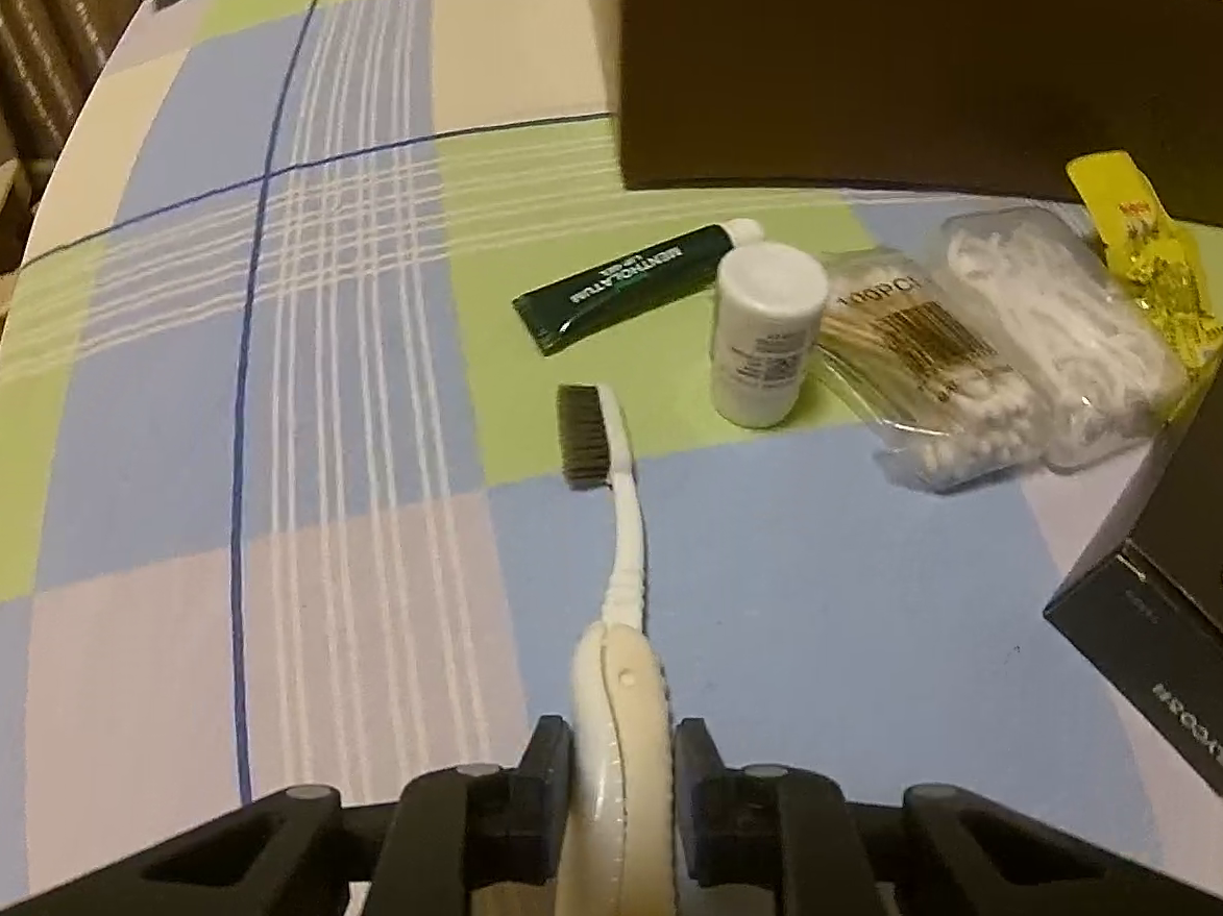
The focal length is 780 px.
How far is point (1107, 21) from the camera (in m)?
0.18
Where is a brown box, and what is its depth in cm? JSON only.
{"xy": [779, 32], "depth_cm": 20.2}
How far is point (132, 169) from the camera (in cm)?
27.8
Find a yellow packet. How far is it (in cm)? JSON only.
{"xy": [1150, 253], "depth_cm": 22.3}
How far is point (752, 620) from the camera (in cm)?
18.8
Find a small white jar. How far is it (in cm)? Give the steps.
Location: (774, 291)
Edges: (713, 331), (815, 339)
Span in pixels = √((815 − 713)² + (339 − 331)²) = 102 px
True span ≈ 2.5 cm
Depth = focal length × true span ÷ span in pixels = 780 × 2.5 ÷ 102 = 19.1 cm
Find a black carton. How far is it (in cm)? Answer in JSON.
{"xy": [1219, 596], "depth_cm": 14.0}
